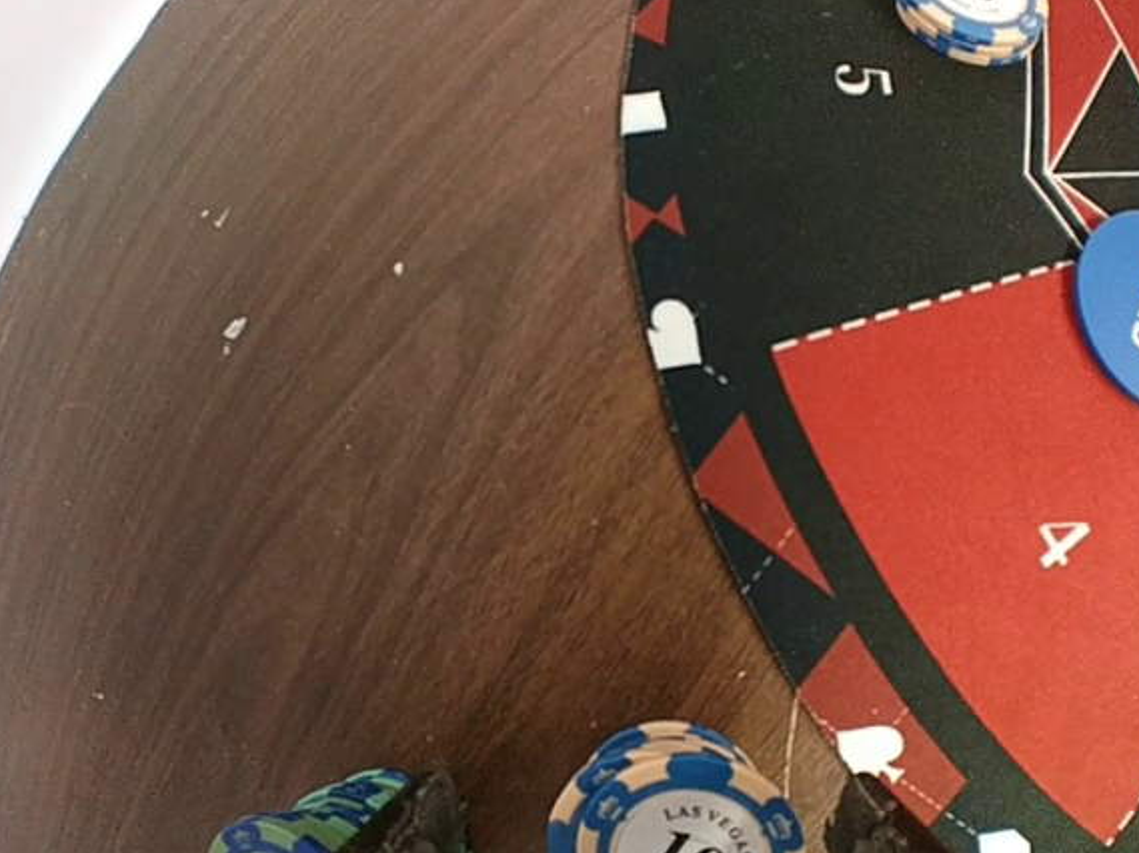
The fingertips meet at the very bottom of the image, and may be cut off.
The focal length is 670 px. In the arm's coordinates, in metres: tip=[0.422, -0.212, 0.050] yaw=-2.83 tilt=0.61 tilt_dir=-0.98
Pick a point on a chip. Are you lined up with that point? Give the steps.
Chip: pixel (683, 837)
Where the gripper would land if it went straight down: (657, 788)
Gap right in the picture: about 0.004 m
Gap up in the picture: about -0.010 m
Picture right, in the arm's axes = (cos(yaw), sin(yaw)) = (cos(-2.83), sin(-2.83)) = (-0.952, -0.307)
Picture up, in the arm's axes = (-sin(yaw), cos(yaw)) = (0.307, -0.952)
Move = gap right * picture right + gap up * picture up = 0.004 * (-0.952, -0.307) + (-0.010) * (0.307, -0.952) = (-0.007, 0.008) m
Goal = tip + move = (0.422, -0.212) + (-0.007, 0.008) = (0.415, -0.204) m
Distance to move = sqrt((-0.007)^2 + 0.008^2) = 0.011 m
Lined up (within 0.02 m)? 0.011 < 0.02, so yes
